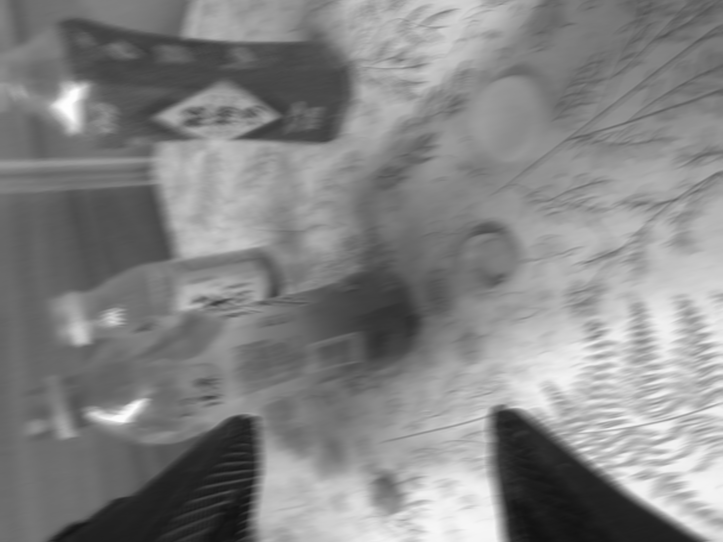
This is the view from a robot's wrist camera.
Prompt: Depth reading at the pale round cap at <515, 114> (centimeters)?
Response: About 21.4 cm

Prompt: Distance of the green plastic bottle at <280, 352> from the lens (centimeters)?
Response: About 25.5 cm

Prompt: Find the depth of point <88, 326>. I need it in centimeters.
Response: About 33.7 cm

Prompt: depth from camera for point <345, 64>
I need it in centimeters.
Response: About 32.8 cm

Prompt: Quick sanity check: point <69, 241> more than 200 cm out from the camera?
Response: No

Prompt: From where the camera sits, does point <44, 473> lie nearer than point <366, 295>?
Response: No

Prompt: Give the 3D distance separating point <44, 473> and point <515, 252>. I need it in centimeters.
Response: About 77.0 cm

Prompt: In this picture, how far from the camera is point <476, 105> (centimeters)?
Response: About 24.4 cm

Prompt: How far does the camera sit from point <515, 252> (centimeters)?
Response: About 23.9 cm

